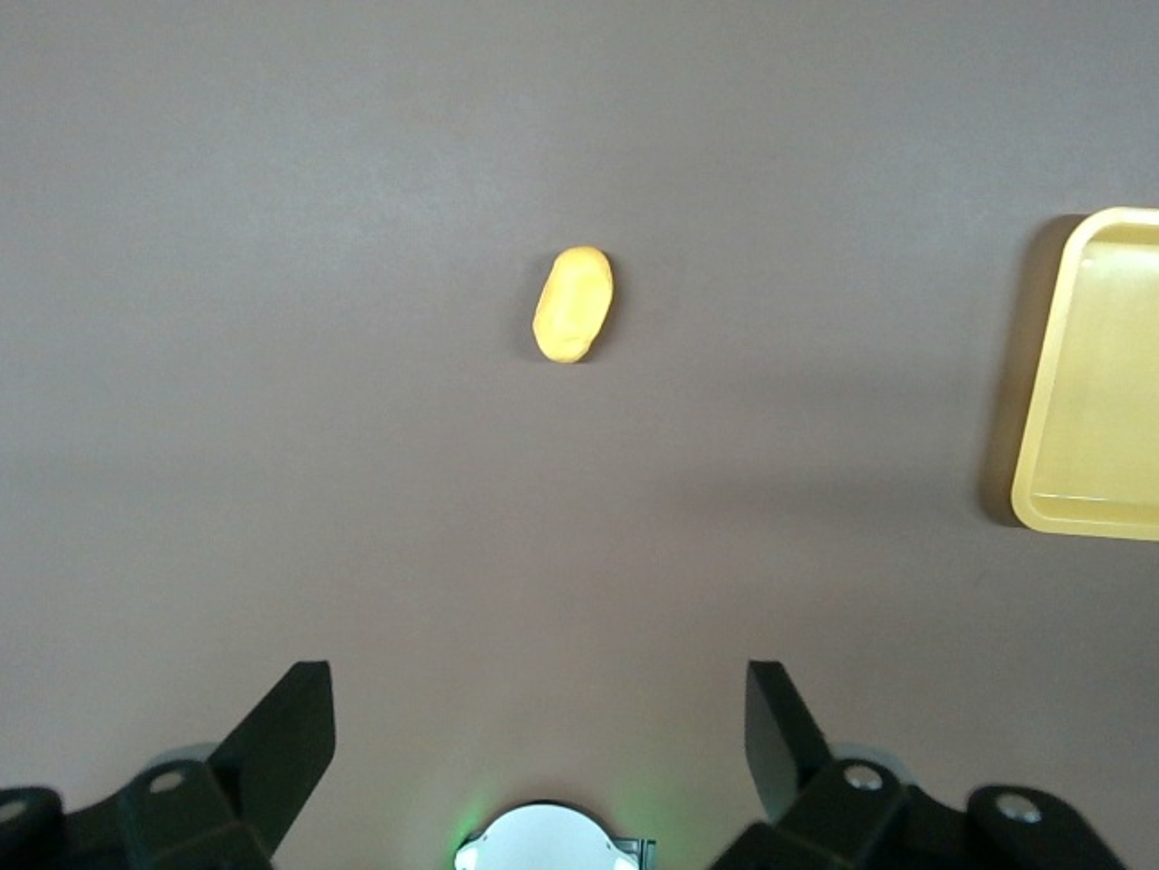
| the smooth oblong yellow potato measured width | 5.3 cm. |
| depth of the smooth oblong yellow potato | 54.4 cm. |
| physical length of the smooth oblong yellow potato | 9.3 cm. |
